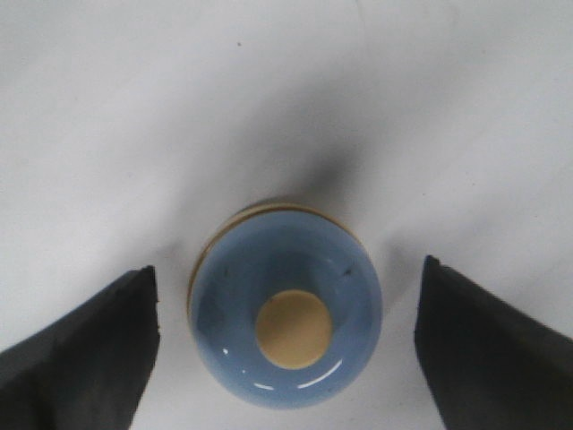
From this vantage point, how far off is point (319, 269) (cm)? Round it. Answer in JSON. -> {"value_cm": 12}
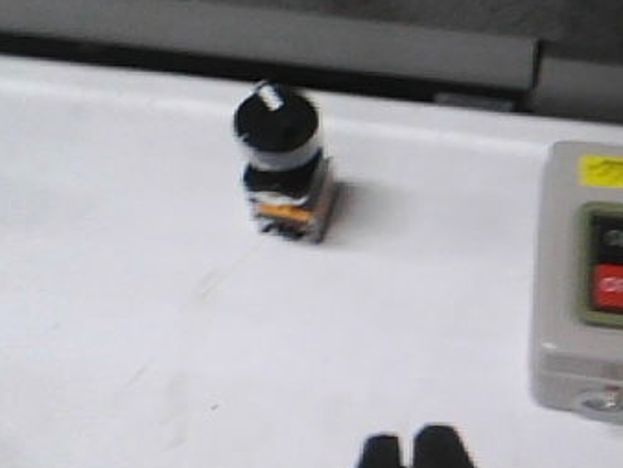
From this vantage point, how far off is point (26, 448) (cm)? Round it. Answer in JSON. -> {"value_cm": 36}
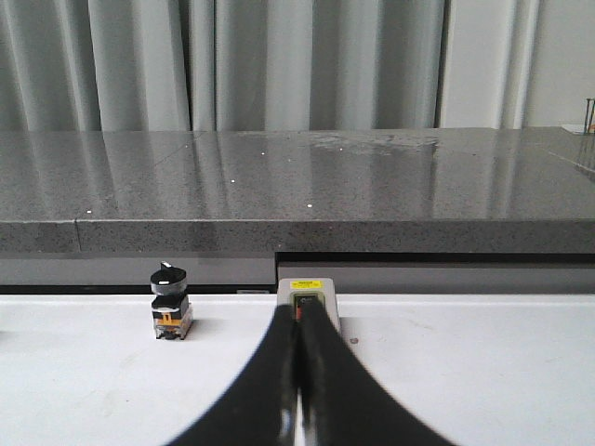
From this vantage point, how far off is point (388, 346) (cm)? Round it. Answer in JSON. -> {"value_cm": 45}
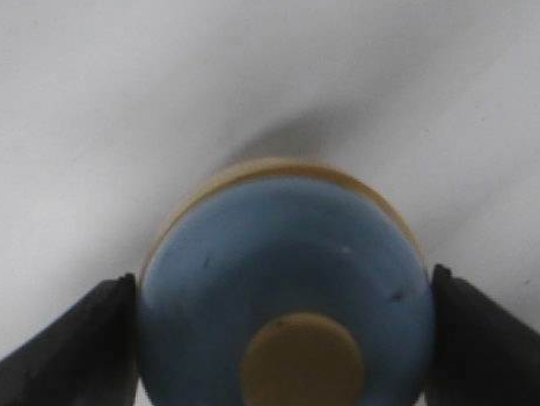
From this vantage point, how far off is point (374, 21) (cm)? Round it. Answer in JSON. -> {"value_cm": 17}
